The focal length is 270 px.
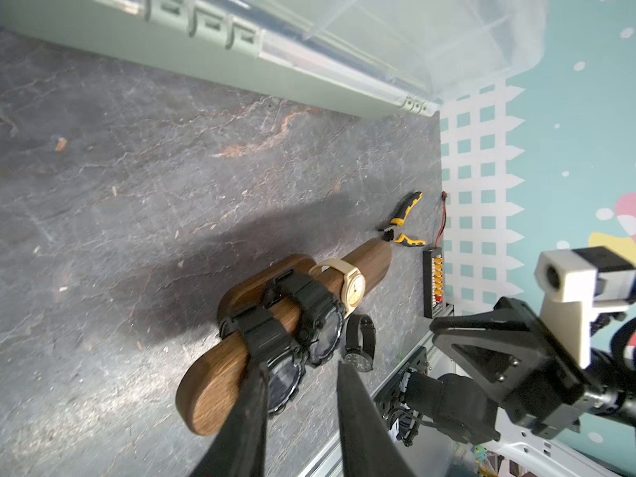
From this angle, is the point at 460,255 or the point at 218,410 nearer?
the point at 218,410

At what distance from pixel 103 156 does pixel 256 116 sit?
0.146 m

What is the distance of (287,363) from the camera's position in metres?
0.181

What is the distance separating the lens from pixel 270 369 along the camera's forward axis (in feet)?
0.562

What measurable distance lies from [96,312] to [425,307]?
0.595 m

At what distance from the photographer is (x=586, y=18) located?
1.720 ft

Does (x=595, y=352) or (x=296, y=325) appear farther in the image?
(x=595, y=352)

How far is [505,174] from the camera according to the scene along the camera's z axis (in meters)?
0.644

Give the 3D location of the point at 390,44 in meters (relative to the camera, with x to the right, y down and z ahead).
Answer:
(0.053, -0.134, 0.198)

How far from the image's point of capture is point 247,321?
187 millimetres

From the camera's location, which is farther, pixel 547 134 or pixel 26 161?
pixel 547 134

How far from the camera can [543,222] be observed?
61.4cm

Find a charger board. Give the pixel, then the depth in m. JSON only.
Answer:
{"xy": [437, 280], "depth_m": 0.622}

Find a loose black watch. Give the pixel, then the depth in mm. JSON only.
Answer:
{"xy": [361, 342], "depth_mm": 400}

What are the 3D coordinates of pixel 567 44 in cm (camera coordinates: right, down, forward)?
(48.7, -35.6, 54.6)

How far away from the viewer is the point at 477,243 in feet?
2.310

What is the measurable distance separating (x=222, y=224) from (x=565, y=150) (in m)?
0.693

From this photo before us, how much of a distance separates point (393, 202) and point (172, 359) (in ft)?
1.376

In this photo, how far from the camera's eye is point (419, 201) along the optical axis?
23.37 inches
